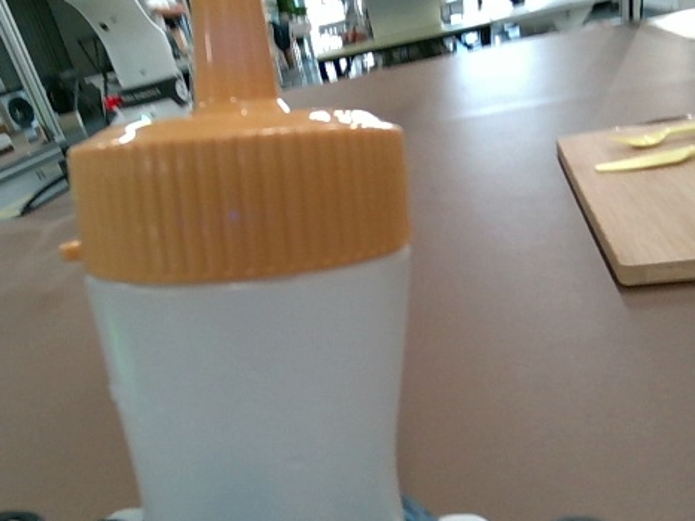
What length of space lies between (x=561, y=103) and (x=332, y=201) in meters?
0.890

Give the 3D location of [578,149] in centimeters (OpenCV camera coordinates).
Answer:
(24.6, -11.8, 61.5)

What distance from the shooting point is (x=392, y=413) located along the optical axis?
0.273 feet

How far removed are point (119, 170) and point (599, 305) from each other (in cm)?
36.0

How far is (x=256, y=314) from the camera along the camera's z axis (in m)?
0.069

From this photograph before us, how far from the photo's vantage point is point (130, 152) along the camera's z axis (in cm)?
6.8

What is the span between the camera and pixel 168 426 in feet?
0.242

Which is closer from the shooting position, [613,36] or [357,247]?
[357,247]

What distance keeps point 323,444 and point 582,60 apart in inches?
49.26

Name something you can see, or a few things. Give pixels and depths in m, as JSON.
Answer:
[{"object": "bottle", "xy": [262, 404], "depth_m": 0.071}]

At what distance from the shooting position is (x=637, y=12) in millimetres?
1515

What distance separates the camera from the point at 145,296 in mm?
70

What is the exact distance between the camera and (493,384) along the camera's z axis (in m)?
0.324

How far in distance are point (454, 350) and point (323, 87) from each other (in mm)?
1375

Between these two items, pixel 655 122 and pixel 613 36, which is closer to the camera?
pixel 655 122

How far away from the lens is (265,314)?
6.9 centimetres

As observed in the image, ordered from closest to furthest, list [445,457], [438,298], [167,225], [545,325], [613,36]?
1. [167,225]
2. [445,457]
3. [545,325]
4. [438,298]
5. [613,36]

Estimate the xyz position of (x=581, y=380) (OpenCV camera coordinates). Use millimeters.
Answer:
(128, 66, 312)
